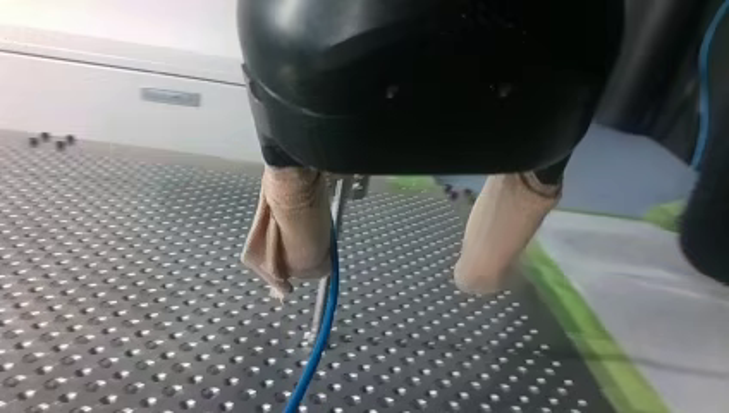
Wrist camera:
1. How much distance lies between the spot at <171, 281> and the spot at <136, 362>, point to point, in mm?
It comes to 94 mm.
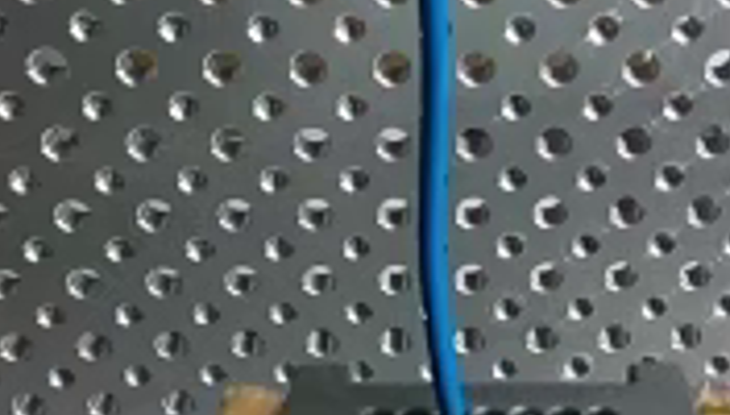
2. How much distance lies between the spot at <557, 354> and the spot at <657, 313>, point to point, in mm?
It comes to 29 mm.
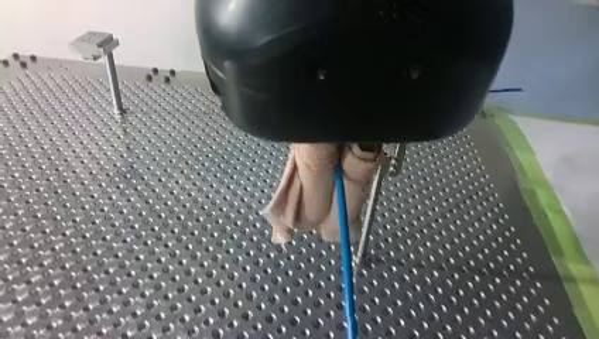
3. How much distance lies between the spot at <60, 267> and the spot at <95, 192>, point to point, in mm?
It comes to 104 mm.
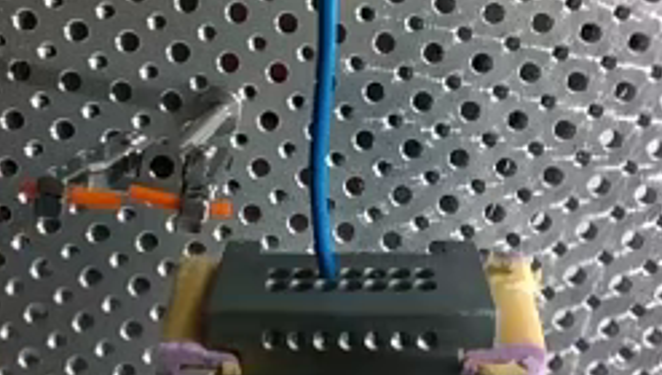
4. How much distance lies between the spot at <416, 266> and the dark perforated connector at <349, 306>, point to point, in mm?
It comes to 13 mm.
